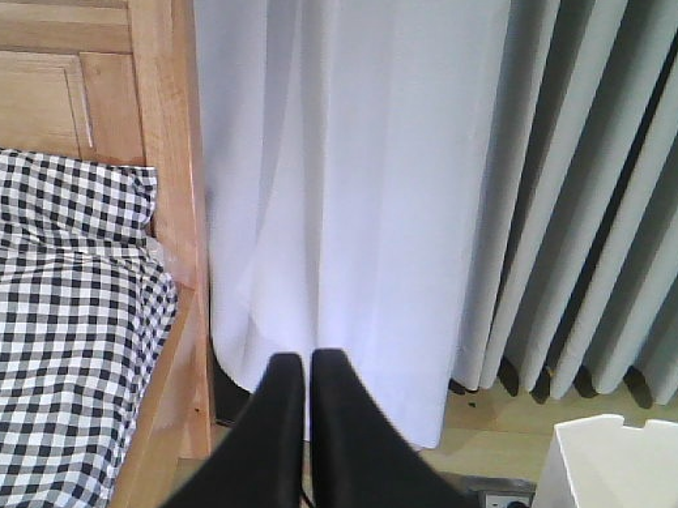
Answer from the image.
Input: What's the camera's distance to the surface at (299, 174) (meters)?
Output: That's 0.935 meters.
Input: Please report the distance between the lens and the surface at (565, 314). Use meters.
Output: The surface at (565, 314) sits about 1.272 meters away.
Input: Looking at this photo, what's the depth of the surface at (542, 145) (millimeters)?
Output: 1051 millimeters or so.
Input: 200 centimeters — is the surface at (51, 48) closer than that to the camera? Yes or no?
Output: Yes
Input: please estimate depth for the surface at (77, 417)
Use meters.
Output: I'd say 0.605 meters.
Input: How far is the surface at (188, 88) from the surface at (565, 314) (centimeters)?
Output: Roughly 84.7 centimeters in a straight line.
